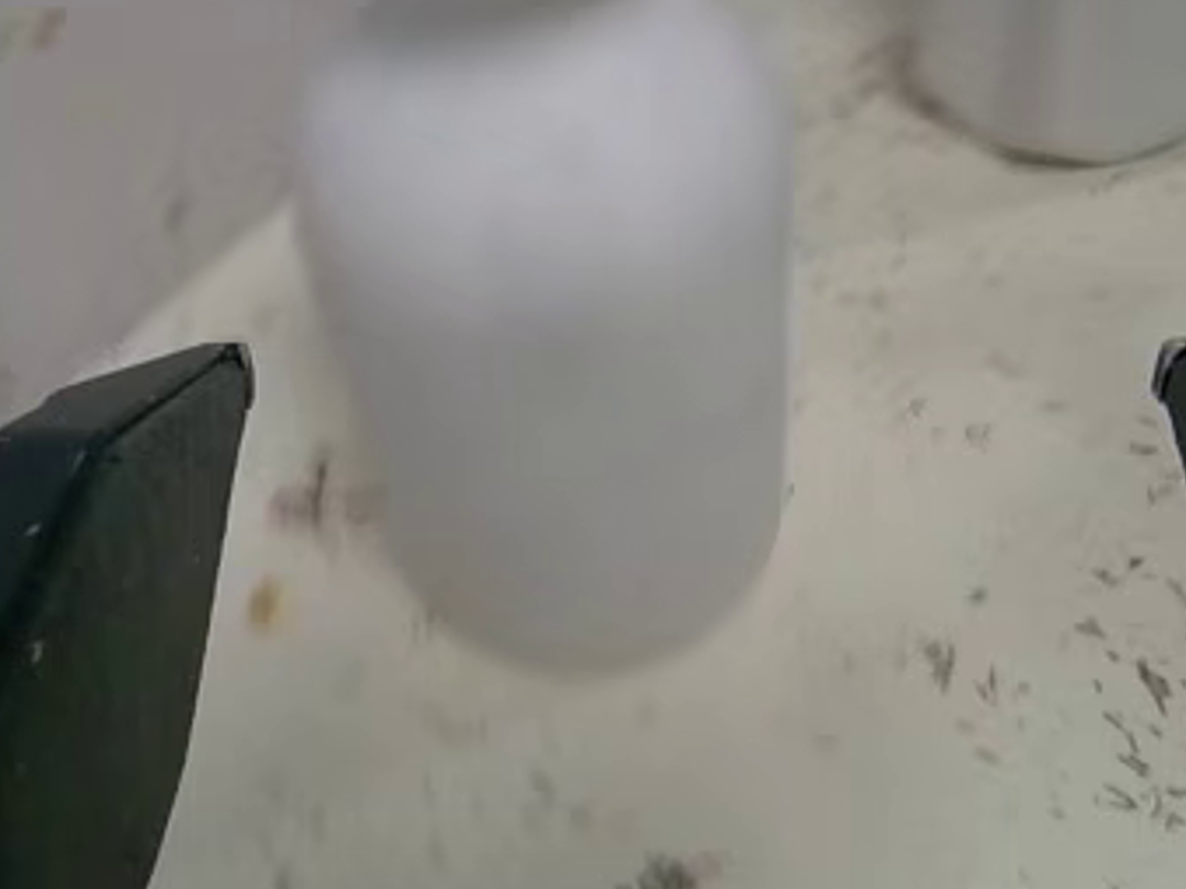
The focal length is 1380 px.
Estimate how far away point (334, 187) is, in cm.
18.8
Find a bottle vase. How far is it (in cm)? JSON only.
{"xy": [540, 253], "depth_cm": 17.6}
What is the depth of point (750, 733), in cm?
22.8
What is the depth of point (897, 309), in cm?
29.5
